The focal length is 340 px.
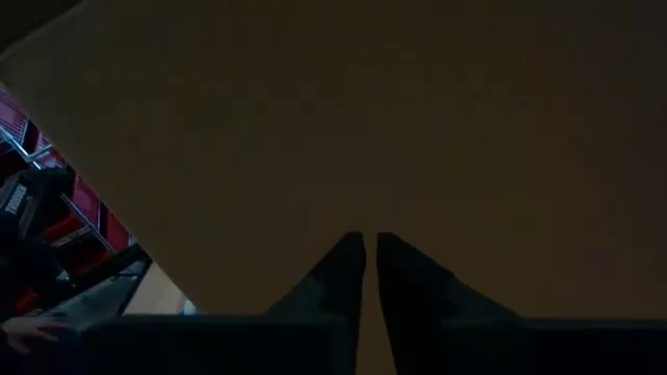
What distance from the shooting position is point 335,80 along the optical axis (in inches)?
4.81

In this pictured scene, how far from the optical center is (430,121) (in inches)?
4.99

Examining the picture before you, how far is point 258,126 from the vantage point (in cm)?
12.8

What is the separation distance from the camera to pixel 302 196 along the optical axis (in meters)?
0.14

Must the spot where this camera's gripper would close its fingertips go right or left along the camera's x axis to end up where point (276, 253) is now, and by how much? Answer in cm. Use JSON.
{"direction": "left", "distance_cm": 3.6}

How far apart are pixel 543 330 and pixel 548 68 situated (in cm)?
11.9

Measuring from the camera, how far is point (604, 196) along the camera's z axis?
0.14 metres

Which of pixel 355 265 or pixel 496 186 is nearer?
pixel 355 265

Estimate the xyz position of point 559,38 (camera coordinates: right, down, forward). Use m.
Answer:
(0.079, -0.053, 0.117)

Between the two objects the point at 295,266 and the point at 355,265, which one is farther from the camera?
the point at 295,266

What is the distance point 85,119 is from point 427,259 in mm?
129

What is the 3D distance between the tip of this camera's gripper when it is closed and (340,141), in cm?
4.3

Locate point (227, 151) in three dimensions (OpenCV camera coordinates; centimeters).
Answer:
(-4.2, -1.4, 13.1)

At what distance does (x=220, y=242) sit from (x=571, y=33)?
15.5 centimetres

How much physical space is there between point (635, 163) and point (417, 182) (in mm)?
86

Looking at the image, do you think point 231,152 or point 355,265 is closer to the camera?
point 355,265

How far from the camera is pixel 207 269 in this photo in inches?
5.86

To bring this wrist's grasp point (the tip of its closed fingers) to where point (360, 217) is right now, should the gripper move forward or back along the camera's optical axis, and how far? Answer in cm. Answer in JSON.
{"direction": "forward", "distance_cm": 3.1}

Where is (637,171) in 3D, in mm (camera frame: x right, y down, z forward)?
(120, -7, 133)

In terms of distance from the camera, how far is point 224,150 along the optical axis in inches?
5.14

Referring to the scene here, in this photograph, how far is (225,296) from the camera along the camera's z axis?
0.15m

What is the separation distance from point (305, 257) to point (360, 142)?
0.06 m

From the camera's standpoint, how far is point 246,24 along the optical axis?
11.6cm

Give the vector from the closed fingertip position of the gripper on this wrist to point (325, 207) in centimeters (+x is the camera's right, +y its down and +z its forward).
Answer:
(-1.4, -1.1, 3.0)

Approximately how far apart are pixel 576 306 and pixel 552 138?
0.08 meters
